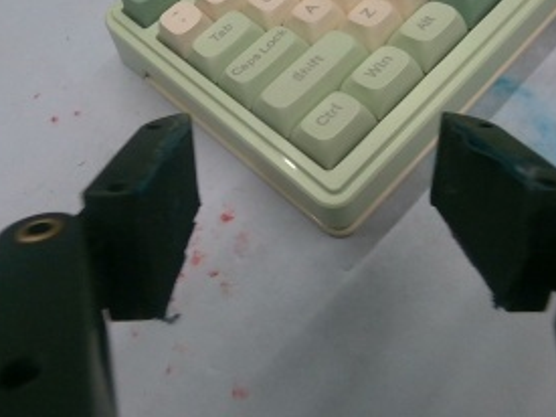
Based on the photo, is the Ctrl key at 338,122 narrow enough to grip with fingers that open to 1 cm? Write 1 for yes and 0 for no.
0
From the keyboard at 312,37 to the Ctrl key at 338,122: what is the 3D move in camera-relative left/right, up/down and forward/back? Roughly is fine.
right: 1 cm, down: 3 cm, back: 2 cm
